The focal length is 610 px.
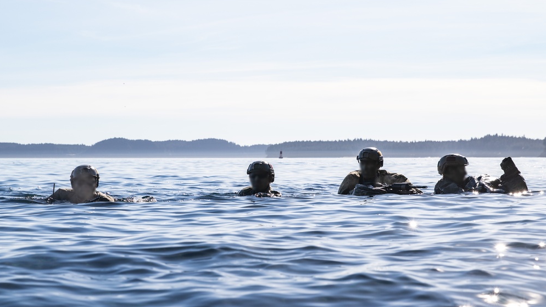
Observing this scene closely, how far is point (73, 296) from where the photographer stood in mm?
6547

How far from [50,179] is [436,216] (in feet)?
89.3

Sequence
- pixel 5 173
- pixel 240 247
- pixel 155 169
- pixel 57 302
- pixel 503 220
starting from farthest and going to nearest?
pixel 155 169
pixel 5 173
pixel 503 220
pixel 240 247
pixel 57 302

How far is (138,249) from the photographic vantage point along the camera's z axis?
9289mm

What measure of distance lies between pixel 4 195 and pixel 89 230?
12.6m

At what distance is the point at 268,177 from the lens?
17.9 m

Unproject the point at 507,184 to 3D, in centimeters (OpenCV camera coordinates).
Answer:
(742, 97, 1913)

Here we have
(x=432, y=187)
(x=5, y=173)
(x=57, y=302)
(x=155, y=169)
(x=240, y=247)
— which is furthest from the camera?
(x=155, y=169)

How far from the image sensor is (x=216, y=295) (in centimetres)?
659

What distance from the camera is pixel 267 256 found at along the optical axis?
28.7 feet

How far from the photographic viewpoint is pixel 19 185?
29.3 m

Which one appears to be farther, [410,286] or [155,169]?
[155,169]

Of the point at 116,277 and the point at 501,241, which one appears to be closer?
the point at 116,277

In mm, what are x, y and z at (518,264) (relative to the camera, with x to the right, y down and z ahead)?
(3273, 1485, 8065)

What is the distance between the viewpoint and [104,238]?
10523mm

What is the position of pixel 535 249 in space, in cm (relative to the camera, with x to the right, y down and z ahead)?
(401, 146, 925)

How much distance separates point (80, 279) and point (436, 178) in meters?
32.4

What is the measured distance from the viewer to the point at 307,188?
27.6 m

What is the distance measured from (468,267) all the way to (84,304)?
15.6 ft

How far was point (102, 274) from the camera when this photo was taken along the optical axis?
7543 mm

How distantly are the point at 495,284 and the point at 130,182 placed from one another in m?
28.4

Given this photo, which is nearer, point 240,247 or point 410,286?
point 410,286

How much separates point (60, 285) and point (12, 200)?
11881 mm
